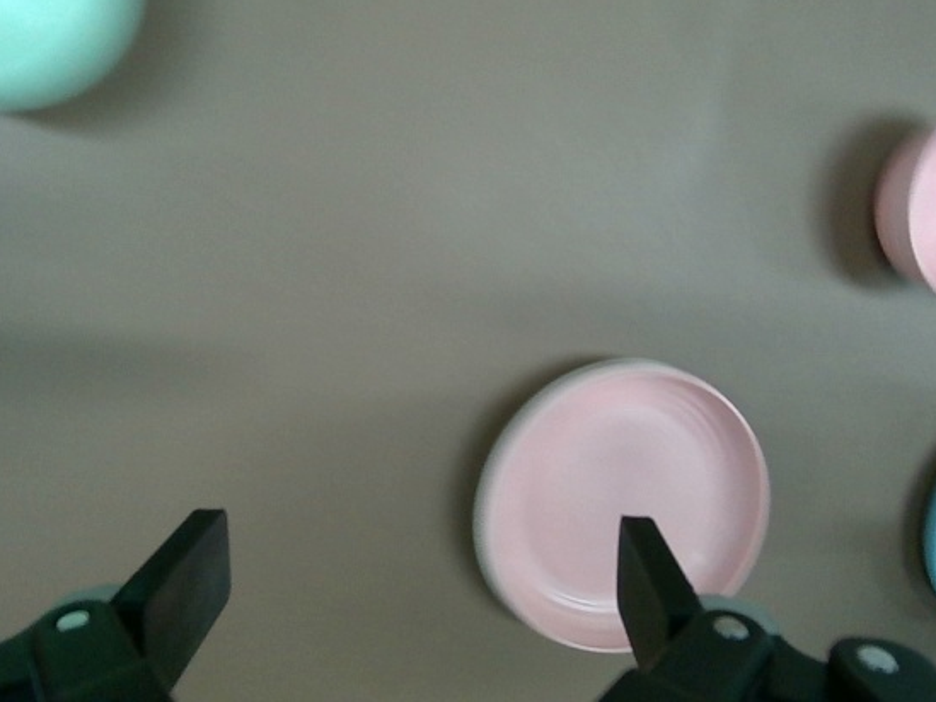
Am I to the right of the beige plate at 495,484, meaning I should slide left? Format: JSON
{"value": false}
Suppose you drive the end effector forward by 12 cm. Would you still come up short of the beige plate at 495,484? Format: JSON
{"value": true}
